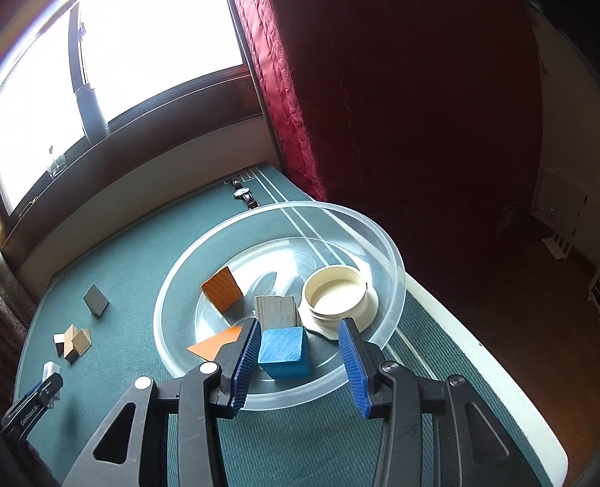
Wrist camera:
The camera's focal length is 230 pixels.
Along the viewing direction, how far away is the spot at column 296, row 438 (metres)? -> around 0.120 m
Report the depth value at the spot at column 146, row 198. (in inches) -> around 18.3 in
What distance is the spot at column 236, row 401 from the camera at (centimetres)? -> around 6.8 cm
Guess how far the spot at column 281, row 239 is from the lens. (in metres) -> around 0.278 m
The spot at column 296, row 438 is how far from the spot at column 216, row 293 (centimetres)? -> around 13.8 cm
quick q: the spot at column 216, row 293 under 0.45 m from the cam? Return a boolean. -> true
